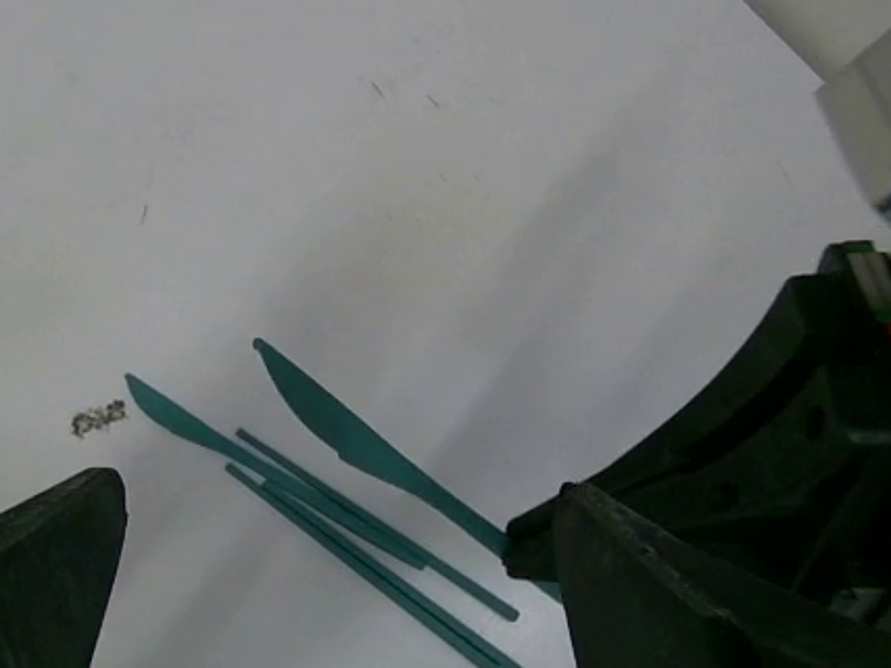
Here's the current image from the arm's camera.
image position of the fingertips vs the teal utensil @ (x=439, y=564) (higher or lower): higher
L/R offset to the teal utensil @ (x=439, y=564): 45 millimeters to the right
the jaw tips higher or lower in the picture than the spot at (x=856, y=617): higher
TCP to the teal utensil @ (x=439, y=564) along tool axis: 137 millimeters
